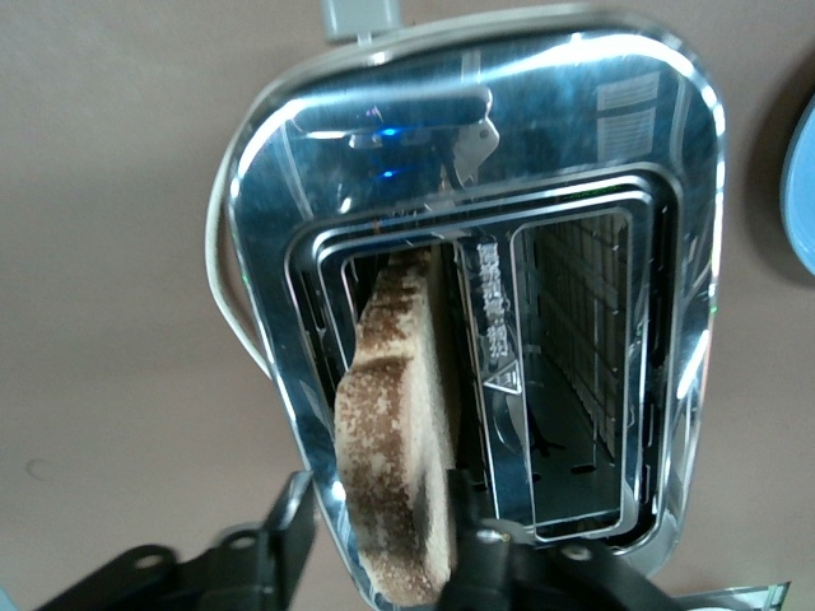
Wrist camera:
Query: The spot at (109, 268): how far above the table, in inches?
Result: 0.0
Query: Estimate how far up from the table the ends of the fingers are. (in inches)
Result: 7.8
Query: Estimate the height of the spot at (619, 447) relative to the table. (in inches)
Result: 6.9
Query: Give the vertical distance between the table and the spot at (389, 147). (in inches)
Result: 7.1
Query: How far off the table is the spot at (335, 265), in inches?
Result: 7.0
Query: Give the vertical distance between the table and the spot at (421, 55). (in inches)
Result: 6.9
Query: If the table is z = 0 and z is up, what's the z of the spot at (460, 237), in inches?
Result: 7.1
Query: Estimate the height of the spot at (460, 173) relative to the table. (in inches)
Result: 7.1
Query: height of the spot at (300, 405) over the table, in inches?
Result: 7.1
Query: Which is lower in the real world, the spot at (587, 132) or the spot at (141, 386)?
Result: spot at (141, 386)
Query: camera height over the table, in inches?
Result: 12.6
